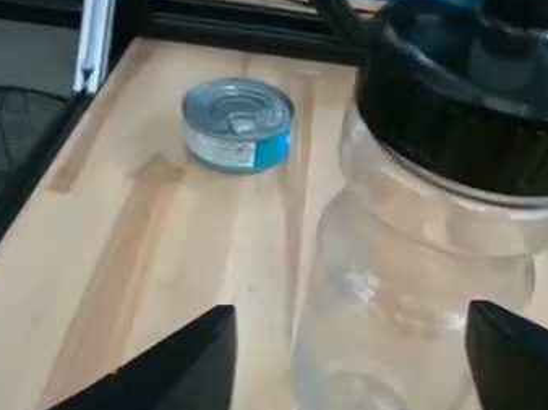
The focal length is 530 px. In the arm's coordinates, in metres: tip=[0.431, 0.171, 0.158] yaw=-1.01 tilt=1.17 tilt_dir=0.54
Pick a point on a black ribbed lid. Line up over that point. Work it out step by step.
Black ribbed lid: at (498, 102)
Where the gripper would land: below the image
Error right in the image ≈ 0.024 m
Error up in the image ≈ 0.031 m
Image right, in the arm's axes = (cos(yaw), sin(yaw)) = (cos(-1.01), sin(-1.01)) = (0.532, -0.847)
Image up, in the arm's axes = (-sin(yaw), cos(yaw)) = (0.847, 0.532)
Move = error right × image right + error up × image up = 0.024 × (0.532, -0.847) + 0.031 × (0.847, 0.532) = (0.039, -0.004) m
New position = tip + move = (0.431, 0.171) + (0.039, -0.004) = (0.470, 0.167) m
Distance to move = √(0.039² + (-0.004)²) = 0.039 m
Lined up before the move (within 0.02 m)? 0.039 ≥ 0.02, so no
